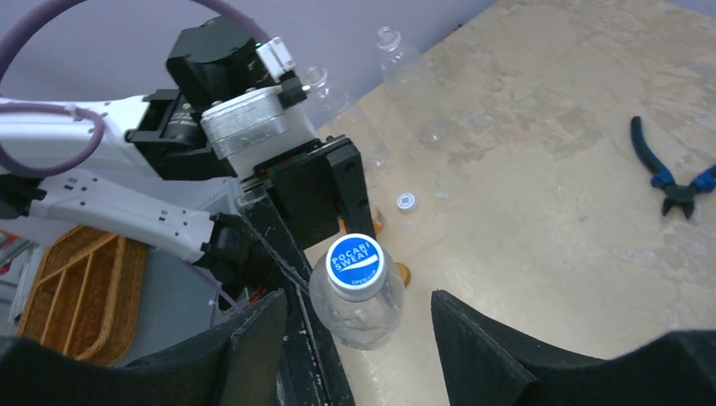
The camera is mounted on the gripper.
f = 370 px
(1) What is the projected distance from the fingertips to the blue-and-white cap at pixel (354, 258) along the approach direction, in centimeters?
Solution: around 3.4 cm
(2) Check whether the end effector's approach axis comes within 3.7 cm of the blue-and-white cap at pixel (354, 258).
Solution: yep
